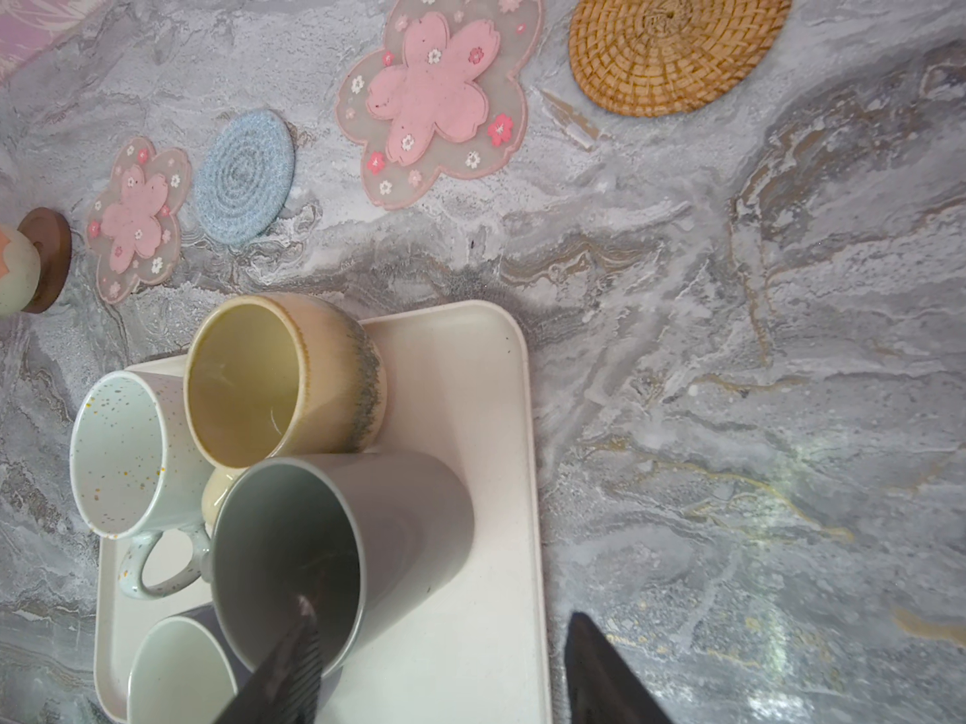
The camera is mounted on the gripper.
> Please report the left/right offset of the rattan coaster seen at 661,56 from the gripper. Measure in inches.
Right 5 inches
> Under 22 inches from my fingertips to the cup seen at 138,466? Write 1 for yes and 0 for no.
1
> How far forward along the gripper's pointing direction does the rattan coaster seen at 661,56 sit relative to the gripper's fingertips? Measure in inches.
9 inches
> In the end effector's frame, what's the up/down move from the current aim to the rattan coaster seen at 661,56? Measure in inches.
Up 5 inches
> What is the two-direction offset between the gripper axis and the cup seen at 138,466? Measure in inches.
Left 8 inches; down 4 inches
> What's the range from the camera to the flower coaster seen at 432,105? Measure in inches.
12 inches
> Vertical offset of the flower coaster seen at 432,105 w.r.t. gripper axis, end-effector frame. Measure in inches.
Up 4 inches
